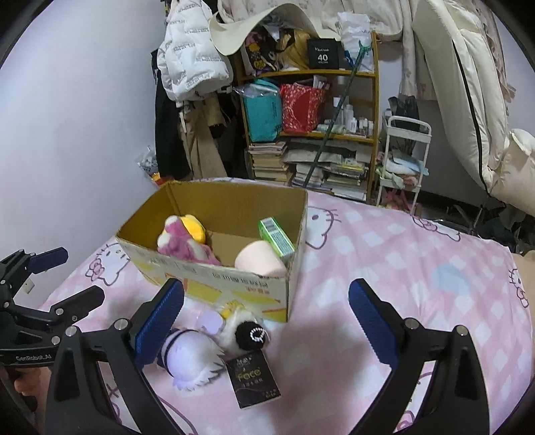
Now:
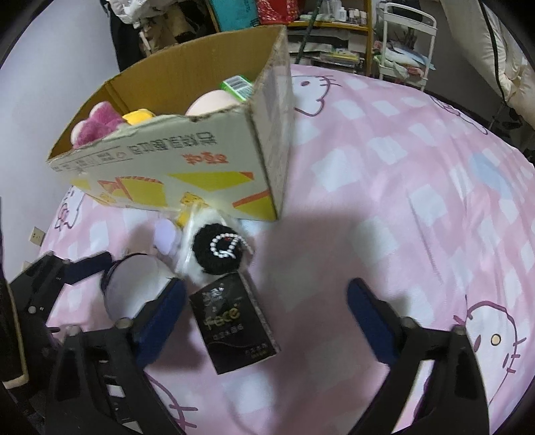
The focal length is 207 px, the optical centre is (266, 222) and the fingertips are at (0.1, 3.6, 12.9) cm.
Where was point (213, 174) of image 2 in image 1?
[258, 297]
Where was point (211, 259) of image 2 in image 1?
[249, 341]
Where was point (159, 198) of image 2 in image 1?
[210, 297]
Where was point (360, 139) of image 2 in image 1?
[347, 270]
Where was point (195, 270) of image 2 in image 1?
[234, 346]
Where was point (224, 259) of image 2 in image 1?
[256, 342]
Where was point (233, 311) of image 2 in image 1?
[257, 371]
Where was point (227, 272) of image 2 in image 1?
[254, 349]
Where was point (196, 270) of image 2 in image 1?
[234, 346]
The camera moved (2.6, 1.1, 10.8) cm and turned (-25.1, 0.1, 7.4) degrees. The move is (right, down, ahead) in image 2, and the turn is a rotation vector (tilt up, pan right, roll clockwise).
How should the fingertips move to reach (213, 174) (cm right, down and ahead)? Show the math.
Match in image 1: (258, 297)
Lens distortion: small
Without the rotation = (258, 297) rotated by (25.1, -0.1, -7.4) degrees = (262, 204)
Shift in x = 262 - 213 = 49 px
Pixels from centre = 262 - 266 = -4 px
Depth = (focal length × move right - pixels from centre × move ahead) / shift = (207 × 2.6 - (-4) × 10.8) / 49 = (538.2 - (-43.2)) / 49 = 581.4 / 49 = 11.9 cm
Right of the camera ≈ -3.2 cm
Down from the camera ≈ -2.9 cm
Offset = (right, down, depth) - fingertips = (-3.2, -2.9, 11.9) - (0.1, 3.6, 12.9) = (-3.3, -6.5, -1.0) cm
Between the fingers? no
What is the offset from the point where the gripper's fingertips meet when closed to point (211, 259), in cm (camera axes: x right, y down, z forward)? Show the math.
Match in image 1: (249, 341)
Lens distortion: large, but it has little effect on this depth
Without the rotation = (249, 341) rotated by (25.1, -0.1, -7.4) degrees = (259, 241)
Shift in x = 259 - 211 = 48 px
Pixels from centre = 259 - 266 = -7 px
Depth = (focal length × move right - pixels from centre × move ahead) / shift = (207 × 2.6 - (-7) × 10.8) / 48 = (538.2 - (-75.6)) / 48 = 613.8 / 48 = 12.8 cm
Right of the camera = (x - centre x) × depth / focal length = (211 - 266) × 12.8 / 207 = -3.4 cm
Down from the camera = (y - centre y) × depth / focal length = (259 - 222) × 12.8 / 207 = 2.3 cm
Offset = (right, down, depth) - fingertips = (-3.4, 2.3, 12.8) - (0.1, 3.6, 12.9) = (-3.5, -1.3, -0.1) cm
Between the fingers? maybe
